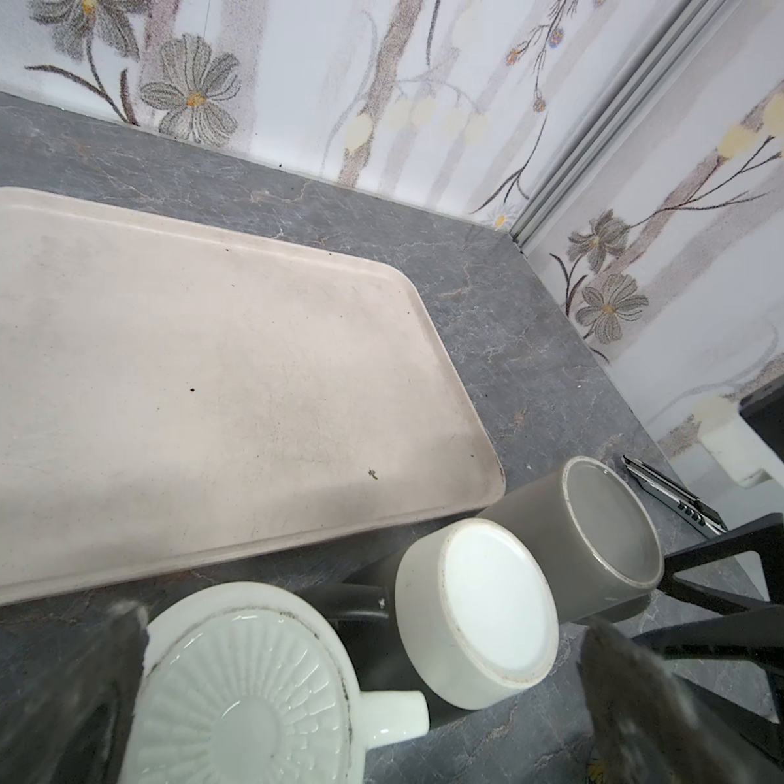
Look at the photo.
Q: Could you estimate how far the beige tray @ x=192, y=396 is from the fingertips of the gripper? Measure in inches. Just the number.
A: 9.2
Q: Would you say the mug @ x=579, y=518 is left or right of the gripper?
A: right
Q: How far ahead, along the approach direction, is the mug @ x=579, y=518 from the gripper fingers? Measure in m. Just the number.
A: 0.118
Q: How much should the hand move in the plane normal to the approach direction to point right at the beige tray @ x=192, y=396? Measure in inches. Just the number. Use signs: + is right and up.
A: -4.3, -1.9
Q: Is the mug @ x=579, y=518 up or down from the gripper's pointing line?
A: down
